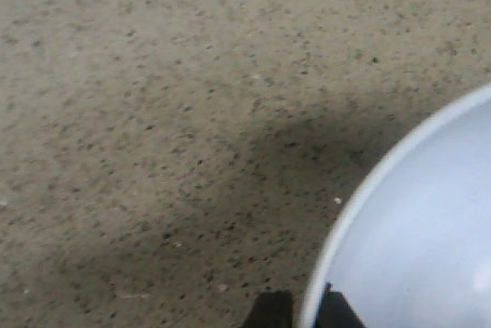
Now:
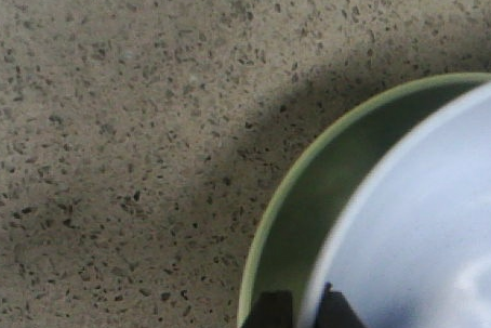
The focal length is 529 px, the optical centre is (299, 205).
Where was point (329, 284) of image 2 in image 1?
on the gripper
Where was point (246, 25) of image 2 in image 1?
[450, 57]
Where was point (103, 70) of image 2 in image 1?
[356, 66]
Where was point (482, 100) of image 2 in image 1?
moved
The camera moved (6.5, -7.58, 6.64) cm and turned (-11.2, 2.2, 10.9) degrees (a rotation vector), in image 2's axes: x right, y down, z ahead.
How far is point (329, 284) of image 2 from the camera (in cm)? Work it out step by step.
Match in image 1: it moves with the camera, so can't triangulate
Depth by eye ≈ 12.3 cm
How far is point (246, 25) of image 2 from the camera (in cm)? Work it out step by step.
Match in image 1: (450, 57)
Lens distortion: small
With the camera's turn undone = (450, 57) rotated by (11.2, -2.2, -10.9) degrees = (397, -87)
Parallax in x = 397 - 246 = 151 px
Pixels from centre = 397 - 299 = 98 px
Depth = (focal length * move right - pixels from centre * move ahead) / parallax = (529 * 6.5 - 98 * 6.64) / 151 = (3438.5 - 650.72) / 151 = 2787.78 / 151 = 18.5 cm
